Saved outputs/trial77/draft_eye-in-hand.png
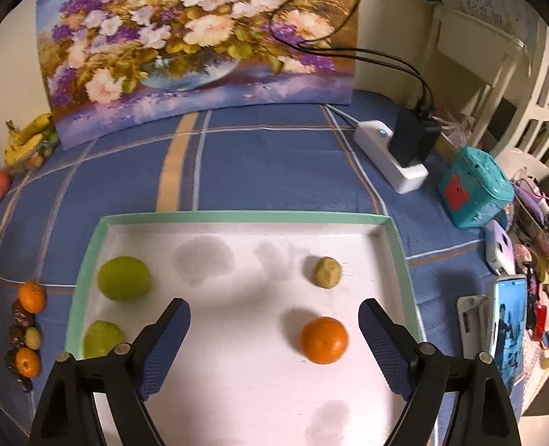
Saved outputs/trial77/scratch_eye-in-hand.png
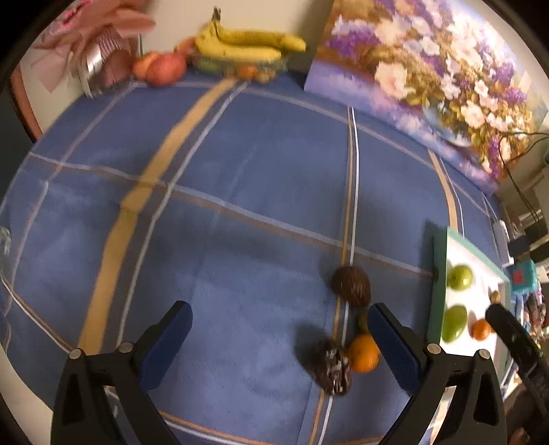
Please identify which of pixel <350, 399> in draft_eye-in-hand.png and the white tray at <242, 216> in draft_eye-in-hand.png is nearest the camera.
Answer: pixel <350, 399> in draft_eye-in-hand.png
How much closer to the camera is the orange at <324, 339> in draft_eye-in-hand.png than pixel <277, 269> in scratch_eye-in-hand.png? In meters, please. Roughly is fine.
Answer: 0.05
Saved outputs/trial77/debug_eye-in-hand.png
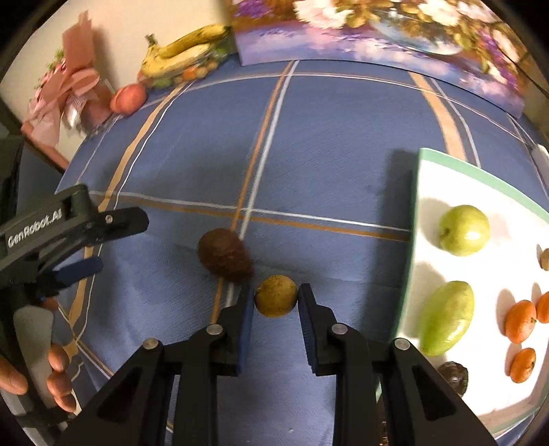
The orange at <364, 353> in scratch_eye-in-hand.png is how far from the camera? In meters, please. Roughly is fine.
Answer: 0.14
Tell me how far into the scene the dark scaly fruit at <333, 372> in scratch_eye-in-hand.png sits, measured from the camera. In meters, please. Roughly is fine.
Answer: 0.13
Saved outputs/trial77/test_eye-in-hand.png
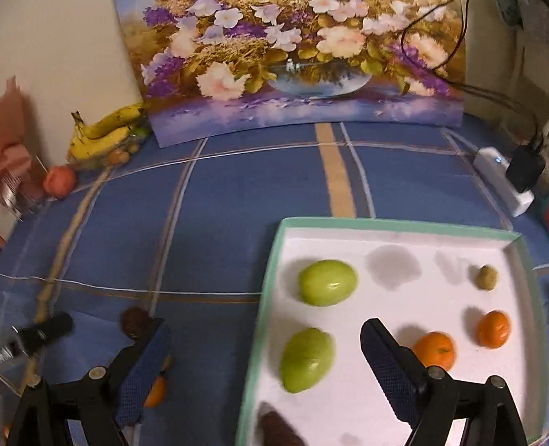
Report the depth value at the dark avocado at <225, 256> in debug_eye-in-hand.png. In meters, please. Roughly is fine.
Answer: 0.14
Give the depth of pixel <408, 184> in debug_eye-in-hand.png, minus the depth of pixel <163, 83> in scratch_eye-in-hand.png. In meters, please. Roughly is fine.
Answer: -0.10
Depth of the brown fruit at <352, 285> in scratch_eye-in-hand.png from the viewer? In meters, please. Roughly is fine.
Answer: 0.16
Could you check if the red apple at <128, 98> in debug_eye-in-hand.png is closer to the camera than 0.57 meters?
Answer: Yes
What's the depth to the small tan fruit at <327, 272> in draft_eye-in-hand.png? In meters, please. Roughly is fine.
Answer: 0.17
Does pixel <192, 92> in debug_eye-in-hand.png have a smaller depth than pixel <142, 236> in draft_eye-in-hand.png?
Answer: No
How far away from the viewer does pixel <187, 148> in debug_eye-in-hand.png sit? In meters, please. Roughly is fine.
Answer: 0.22
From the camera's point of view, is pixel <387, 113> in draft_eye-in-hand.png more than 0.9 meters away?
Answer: No
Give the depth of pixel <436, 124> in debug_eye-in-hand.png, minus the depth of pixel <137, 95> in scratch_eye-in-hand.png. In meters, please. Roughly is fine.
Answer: -0.09
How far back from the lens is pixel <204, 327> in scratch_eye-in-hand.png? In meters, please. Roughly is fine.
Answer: 0.15
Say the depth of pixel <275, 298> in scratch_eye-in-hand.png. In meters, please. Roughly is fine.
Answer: 0.17
